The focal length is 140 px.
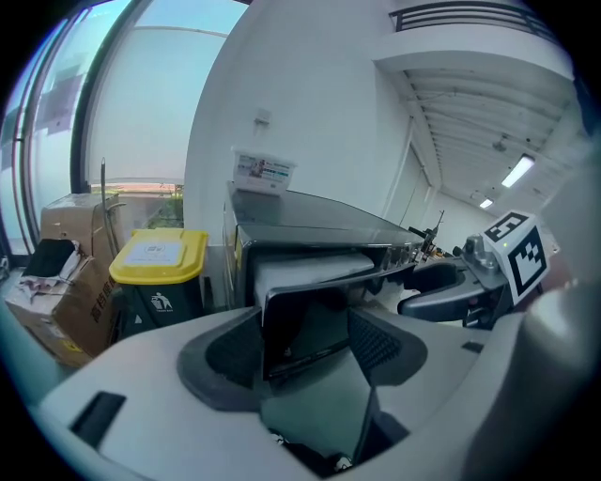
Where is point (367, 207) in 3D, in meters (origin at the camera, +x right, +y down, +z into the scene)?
(0.808, -0.406, 1.680)

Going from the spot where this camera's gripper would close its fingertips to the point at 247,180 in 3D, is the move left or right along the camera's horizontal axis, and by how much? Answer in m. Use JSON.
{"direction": "left", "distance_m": 0.137}

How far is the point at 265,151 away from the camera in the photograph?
76.8cm

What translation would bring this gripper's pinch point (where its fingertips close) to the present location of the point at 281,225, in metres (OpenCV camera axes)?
(-0.029, -0.066, 0.021)

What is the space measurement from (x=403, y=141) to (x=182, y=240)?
8.665ft

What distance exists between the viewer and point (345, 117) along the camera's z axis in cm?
92.7

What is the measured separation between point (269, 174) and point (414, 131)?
2.87 meters

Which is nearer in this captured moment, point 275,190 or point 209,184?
point 275,190

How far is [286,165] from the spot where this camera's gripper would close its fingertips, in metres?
0.31

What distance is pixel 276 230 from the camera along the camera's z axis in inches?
4.76

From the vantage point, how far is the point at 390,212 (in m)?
2.57

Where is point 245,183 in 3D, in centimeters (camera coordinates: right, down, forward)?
(-13.4, -12.8, 30.1)

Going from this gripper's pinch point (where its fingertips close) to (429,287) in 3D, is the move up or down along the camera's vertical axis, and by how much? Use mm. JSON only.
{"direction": "down", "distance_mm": 21}

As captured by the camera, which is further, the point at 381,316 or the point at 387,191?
the point at 387,191

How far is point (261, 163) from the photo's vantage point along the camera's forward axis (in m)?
0.29

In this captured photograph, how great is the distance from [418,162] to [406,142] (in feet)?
4.90

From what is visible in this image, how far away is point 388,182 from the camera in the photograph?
1740mm

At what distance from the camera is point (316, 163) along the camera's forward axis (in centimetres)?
100.5

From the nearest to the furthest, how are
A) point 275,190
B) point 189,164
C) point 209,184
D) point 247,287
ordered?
point 247,287 < point 275,190 < point 189,164 < point 209,184

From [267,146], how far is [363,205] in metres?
1.28

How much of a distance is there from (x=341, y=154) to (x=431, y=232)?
3426mm

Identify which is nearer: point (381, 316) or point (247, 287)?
point (381, 316)

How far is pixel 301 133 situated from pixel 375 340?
1.09 m

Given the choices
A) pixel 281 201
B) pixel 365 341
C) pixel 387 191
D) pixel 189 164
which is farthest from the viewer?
pixel 387 191

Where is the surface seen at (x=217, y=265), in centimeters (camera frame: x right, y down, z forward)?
(-48.5, 14.8, 71.7)

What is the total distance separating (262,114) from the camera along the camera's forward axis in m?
0.65

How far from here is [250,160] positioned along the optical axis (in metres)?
0.28
